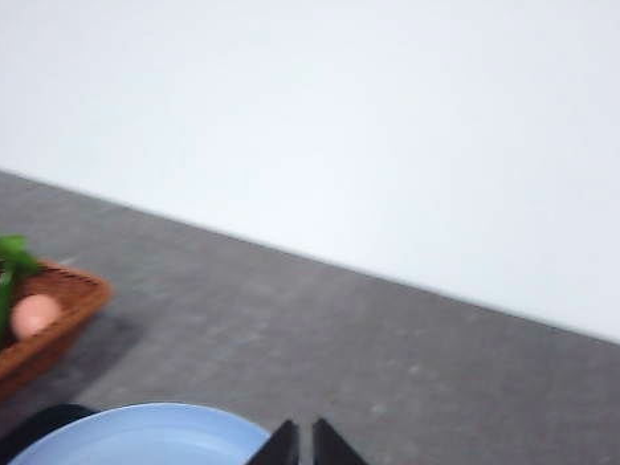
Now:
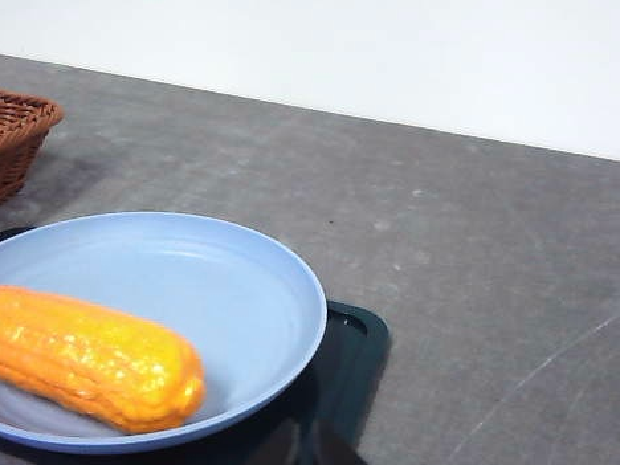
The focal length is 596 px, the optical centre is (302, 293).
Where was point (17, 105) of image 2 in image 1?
[73, 280]
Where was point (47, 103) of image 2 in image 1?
[98, 284]
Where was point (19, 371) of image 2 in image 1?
out of view
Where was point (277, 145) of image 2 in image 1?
[294, 305]
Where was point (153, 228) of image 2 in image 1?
[175, 417]
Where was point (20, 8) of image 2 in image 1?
[81, 153]
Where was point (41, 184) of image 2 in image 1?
[84, 348]
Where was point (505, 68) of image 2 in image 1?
[504, 250]
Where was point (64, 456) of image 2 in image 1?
out of view
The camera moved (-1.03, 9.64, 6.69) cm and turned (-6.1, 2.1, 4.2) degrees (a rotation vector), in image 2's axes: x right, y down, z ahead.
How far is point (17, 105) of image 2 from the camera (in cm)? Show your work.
Same point in image 1: (73, 280)
Lens distortion: small
Corrected for the turn = (73, 280) rotated by (6.1, -2.1, -4.2) degrees = (43, 234)
Disparity in y = 234 - 105 = 129 px
Pixels from centre = 234 - 293 = -59 px
Depth = (focal length * move down - pixels from centre * move ahead) / disparity = (596 * 9.64 - (-59) * 6.69) / 129 = (5745.44 - (-394.71)) / 129 = 6140.15 / 129 = 47.6 cm
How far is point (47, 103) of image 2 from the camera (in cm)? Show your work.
Same point in image 1: (98, 284)
Lens distortion: small
Corrected for the turn = (98, 284) rotated by (6.1, -2.1, -4.2) degrees = (69, 236)
Disparity in y = 236 - 103 = 133 px
Pixels from centre = 236 - 293 = -57 px
Depth = (focal length * move down - pixels from centre * move ahead) / disparity = (596 * 9.64 - (-57) * 6.69) / 133 = (5745.44 - (-381.33)) / 133 = 6126.77 / 133 = 46.1 cm
